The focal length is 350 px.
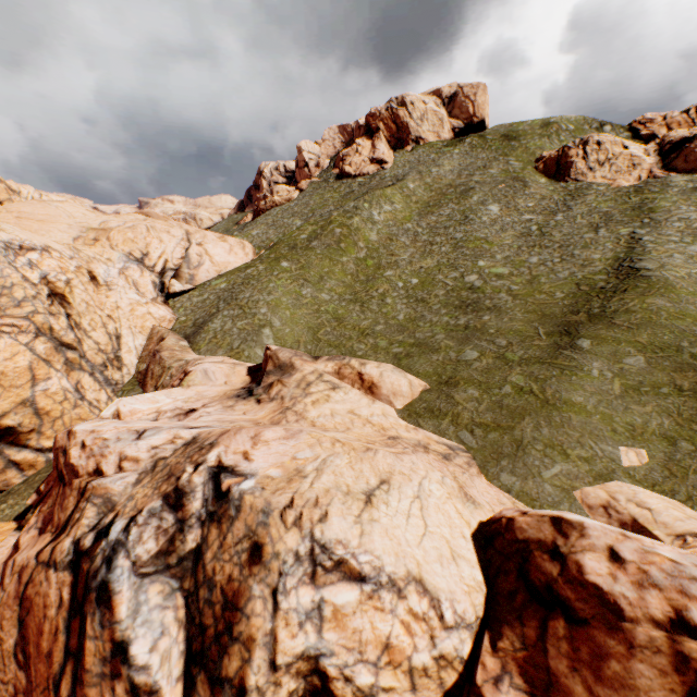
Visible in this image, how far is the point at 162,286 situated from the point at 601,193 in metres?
52.9

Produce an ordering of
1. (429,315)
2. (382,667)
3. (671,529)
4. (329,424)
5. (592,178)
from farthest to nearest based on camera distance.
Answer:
(592,178) → (429,315) → (329,424) → (671,529) → (382,667)

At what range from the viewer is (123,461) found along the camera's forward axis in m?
12.8

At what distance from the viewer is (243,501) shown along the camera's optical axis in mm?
9562

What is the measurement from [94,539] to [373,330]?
23312 millimetres

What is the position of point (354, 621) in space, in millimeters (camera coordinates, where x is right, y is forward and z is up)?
(140, 8172, -6397)

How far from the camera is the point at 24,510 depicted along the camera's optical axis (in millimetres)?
19016

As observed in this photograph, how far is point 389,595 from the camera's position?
8.52 m

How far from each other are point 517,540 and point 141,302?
1374 inches

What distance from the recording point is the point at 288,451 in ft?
37.4

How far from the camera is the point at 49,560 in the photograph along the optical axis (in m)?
11.0

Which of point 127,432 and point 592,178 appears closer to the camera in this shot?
point 127,432

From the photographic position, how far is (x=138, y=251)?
35.7 m

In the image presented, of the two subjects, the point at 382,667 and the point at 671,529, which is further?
the point at 671,529

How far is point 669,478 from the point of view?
13.5 meters

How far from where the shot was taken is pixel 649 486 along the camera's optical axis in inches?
530

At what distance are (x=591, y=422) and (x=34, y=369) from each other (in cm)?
3147

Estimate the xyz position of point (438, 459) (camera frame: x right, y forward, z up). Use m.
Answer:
(3.86, 14.95, -4.74)

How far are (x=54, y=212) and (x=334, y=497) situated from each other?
42845 millimetres

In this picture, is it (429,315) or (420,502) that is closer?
(420,502)

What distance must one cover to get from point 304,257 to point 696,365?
34288 mm

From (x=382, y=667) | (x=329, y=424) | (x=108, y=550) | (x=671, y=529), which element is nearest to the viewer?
(x=382, y=667)

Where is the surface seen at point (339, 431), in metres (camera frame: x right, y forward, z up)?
(-0.41, 15.48, -3.70)
